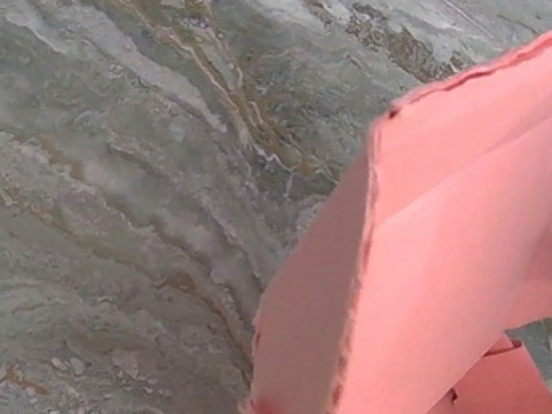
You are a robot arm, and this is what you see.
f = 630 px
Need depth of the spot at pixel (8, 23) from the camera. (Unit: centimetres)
Roughly 20.8 cm.

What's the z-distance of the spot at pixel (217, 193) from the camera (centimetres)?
Roughly 23.5 cm from the viewpoint.

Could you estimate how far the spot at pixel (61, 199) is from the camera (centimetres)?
Its depth is about 19.9 cm.

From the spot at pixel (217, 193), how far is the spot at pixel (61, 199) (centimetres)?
approx 5.9 cm

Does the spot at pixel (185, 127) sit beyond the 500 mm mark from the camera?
no

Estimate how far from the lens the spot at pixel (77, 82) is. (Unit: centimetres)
Maybe 21.6 cm.

